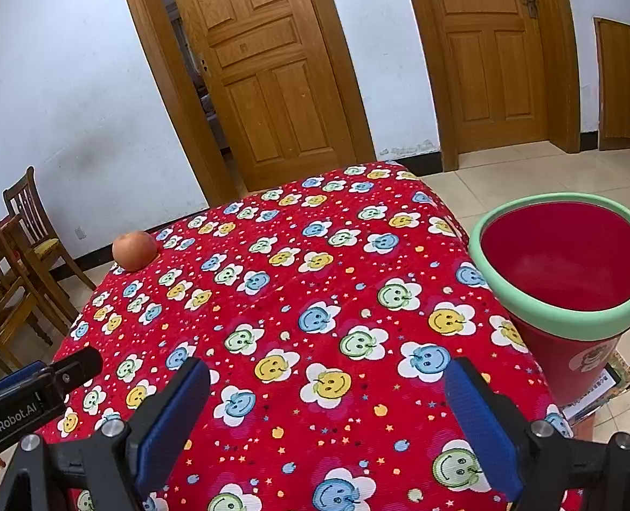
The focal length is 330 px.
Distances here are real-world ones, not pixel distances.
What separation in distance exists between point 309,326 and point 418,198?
0.228 m

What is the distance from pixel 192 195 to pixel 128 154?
0.480 meters

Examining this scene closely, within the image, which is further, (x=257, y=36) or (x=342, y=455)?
(x=257, y=36)

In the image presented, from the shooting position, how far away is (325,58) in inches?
60.20

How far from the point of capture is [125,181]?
1756 millimetres

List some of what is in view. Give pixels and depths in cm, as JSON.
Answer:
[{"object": "table", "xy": [325, 306], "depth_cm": 29.8}]

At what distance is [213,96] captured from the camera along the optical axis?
181.8 cm

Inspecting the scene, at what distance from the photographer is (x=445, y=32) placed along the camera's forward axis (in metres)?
1.400

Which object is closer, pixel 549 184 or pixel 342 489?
pixel 342 489

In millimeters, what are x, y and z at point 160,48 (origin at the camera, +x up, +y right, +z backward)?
(1074, -797, -1323)

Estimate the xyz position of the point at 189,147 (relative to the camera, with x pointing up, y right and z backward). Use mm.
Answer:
(594, -685, -1648)

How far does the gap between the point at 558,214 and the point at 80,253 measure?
8.975 ft

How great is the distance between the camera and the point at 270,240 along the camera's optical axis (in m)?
0.426

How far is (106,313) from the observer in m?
0.410

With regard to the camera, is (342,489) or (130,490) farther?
(342,489)

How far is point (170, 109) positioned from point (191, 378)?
1.790 m

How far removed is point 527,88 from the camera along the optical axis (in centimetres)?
153.4

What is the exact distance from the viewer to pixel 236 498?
168 millimetres
